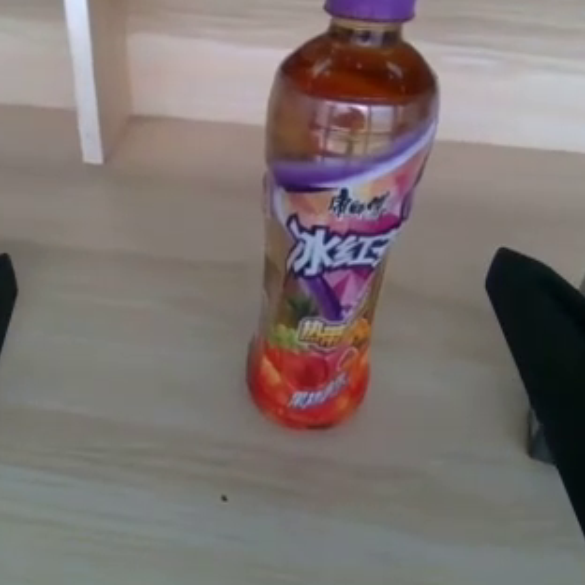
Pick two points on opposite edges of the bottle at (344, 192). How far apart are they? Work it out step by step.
Real size ≈ 5.5 cm
Opposite edges: (264, 186), (414, 198)
Apparent size = √((414 − 264)² + (198 − 186)²) = 150 px
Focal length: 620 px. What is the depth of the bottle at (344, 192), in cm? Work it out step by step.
Distance = focal length × real size / apparent size = 620 × 5.5 / 150 = 22.7 cm
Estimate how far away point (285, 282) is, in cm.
25.7
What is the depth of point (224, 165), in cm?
52.9
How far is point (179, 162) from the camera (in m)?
0.534
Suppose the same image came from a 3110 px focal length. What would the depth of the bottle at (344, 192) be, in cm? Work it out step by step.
Distance = focal length × real size / apparent size = 3110 × 5.5 / 150 = 114.0 cm
